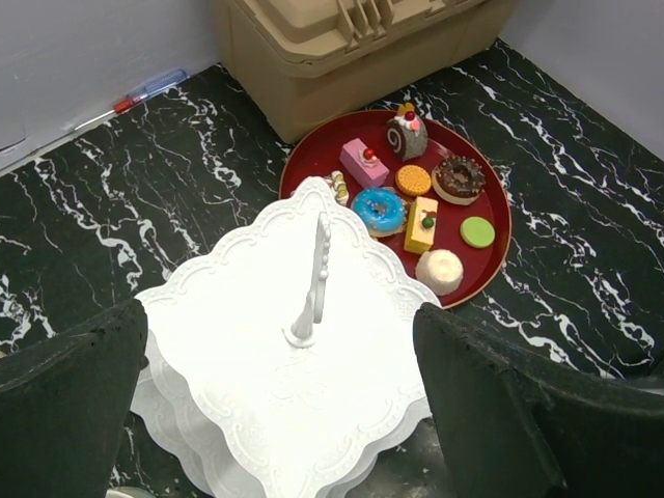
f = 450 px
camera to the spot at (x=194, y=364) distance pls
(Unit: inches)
9.4 inches.
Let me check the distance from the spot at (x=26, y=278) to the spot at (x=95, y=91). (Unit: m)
0.277 meters.
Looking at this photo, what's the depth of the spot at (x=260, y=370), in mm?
249 millimeters.
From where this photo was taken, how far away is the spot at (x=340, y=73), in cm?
54.9 centimeters.
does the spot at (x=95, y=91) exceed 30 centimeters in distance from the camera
Yes.
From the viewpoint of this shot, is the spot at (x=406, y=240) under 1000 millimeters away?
Yes.
